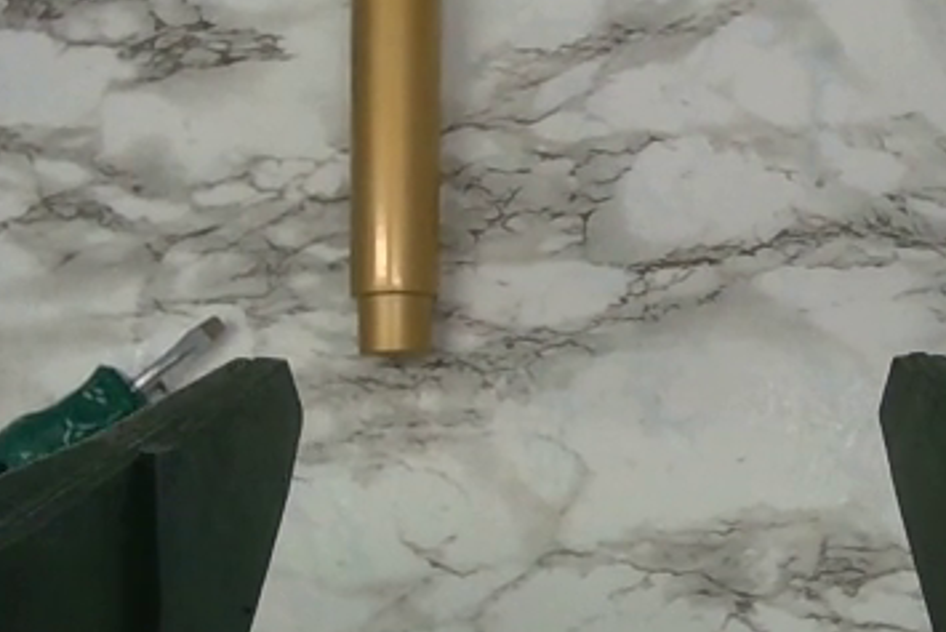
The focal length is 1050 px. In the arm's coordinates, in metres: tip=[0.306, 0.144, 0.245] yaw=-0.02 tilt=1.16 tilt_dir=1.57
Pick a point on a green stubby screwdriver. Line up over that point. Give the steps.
Green stubby screwdriver: at (105, 398)
Spot straight below the gripper: (643, 487)
Gap right in the image: about -0.185 m
Gap up in the image: about 0.030 m
Image right, in the arm's axes = (cos(yaw), sin(yaw)) = (cos(-0.02), sin(-0.02)) = (1.000, -0.020)
Image up, in the arm's axes = (-sin(yaw), cos(yaw)) = (0.020, 1.000)
Move = gap right * image right + gap up * image up = -0.185 * (1.000, -0.020) + 0.030 * (0.020, 1.000) = (-0.184, 0.034) m
Target = tip + move = (0.306, 0.144) + (-0.184, 0.034) = (0.122, 0.178) m
Length of the move = sqrt((-0.184)^2 + 0.034^2) = 0.187 m
Lined up to begin with (within 0.02 m)? 0.187 >= 0.02, so no
